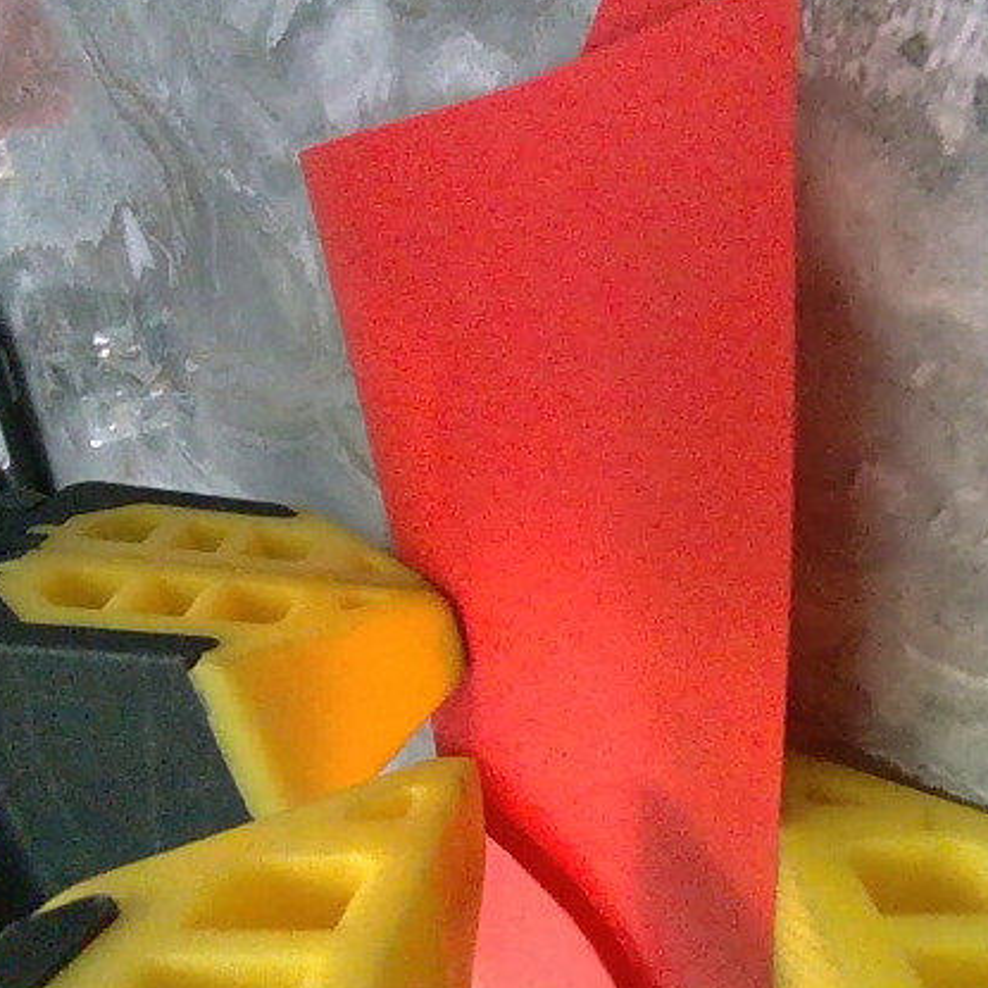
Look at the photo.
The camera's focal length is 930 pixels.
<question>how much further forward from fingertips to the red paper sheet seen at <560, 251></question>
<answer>2.5 cm.</answer>
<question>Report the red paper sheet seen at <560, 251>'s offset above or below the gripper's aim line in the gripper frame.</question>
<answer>4.9 cm up.</answer>
